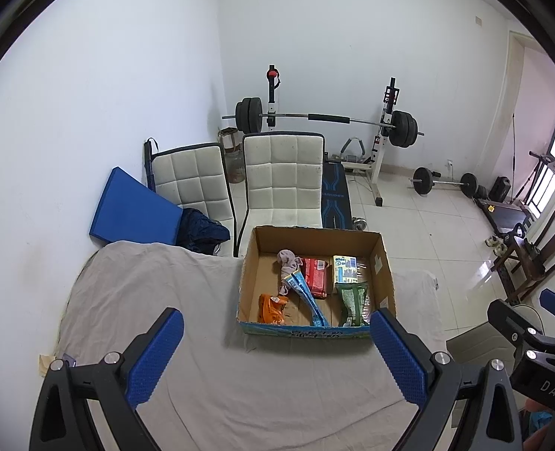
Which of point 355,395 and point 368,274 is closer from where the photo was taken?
point 355,395

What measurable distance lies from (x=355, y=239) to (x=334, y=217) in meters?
1.002

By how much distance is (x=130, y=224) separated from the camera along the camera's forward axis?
2.491 feet

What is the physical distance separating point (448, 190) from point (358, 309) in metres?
2.471

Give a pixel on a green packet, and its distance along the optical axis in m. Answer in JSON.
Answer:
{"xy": [354, 300], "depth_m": 0.462}

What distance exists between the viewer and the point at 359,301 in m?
0.459

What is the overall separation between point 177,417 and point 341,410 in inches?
13.69

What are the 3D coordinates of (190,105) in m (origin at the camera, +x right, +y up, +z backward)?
(-0.554, 0.782, -1.255)

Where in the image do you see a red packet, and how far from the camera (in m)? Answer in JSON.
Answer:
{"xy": [317, 276], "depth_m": 0.545}

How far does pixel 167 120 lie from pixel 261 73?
103.4 centimetres

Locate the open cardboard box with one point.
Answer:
(317,326)

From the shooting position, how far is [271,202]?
1.190m

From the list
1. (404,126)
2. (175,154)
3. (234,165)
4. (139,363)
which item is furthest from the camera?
(234,165)

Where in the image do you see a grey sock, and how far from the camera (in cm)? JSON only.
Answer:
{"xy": [287, 260], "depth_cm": 55.2}

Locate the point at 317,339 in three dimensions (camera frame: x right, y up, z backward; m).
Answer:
(0.091, -0.253, -0.461)

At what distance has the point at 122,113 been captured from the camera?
692 millimetres

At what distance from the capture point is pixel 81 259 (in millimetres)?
569

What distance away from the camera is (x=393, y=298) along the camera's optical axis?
0.418m

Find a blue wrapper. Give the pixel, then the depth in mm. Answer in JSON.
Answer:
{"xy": [307, 296], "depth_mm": 495}

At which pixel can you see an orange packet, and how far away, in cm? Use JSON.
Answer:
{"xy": [270, 307], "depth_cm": 47.8}

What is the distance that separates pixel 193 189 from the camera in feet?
3.449

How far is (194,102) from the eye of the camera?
4.263 feet
